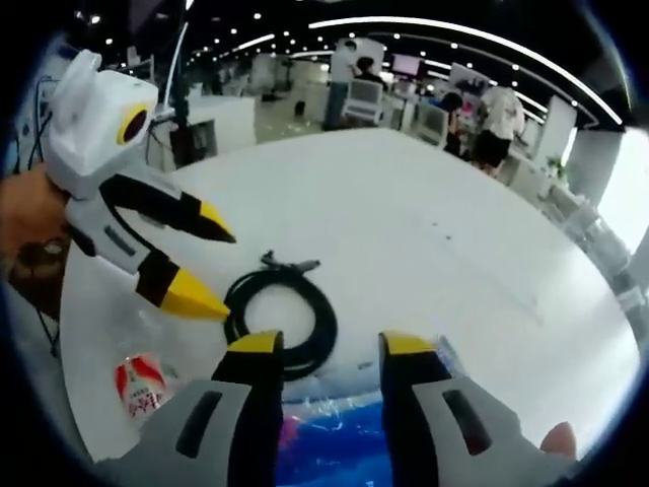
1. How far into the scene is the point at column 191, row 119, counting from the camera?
about 1.228 meters
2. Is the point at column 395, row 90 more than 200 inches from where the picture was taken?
no
